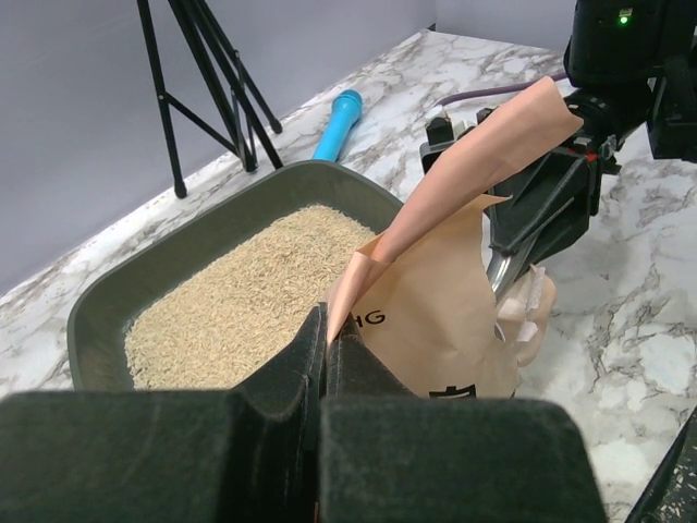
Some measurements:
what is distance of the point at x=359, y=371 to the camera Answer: 9.1cm.
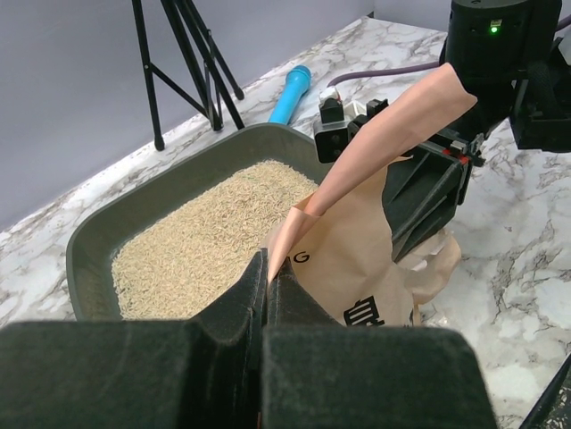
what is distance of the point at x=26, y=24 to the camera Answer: 50.6cm.
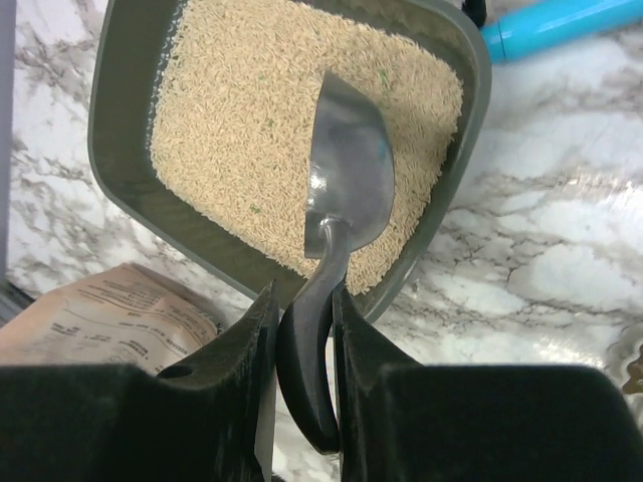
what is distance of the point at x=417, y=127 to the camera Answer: 31.2cm.
